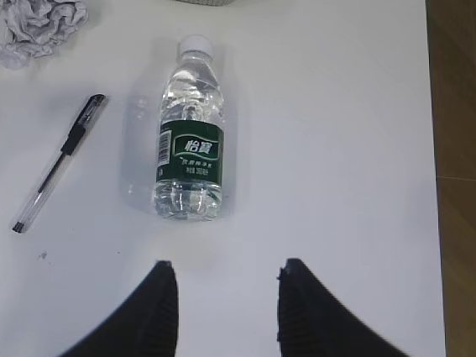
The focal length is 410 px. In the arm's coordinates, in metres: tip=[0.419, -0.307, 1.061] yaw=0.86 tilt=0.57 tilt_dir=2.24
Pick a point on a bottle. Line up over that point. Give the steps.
Bottle: at (187, 193)
Spot straight below the gripper: (185, 251)
Error right in the image ≈ -0.001 m
Error up in the image ≈ 0.050 m
Image right, in the arm's axes = (cos(yaw), sin(yaw)) = (cos(0.86), sin(0.86)) = (0.652, 0.758)
Image up, in the arm's axes = (-sin(yaw), cos(yaw)) = (-0.758, 0.652)
Move = error right × image right + error up × image up = -0.001 × (0.652, 0.758) + 0.050 × (-0.758, 0.652) = (-0.039, 0.032) m
New position = tip + move = (0.419, -0.307) + (-0.039, 0.032) = (0.380, -0.275) m
Length of the move = √((-0.039)² + 0.032²) = 0.050 m
Lined up to begin with (within 0.02 m)? 0.050 ≥ 0.02, so no
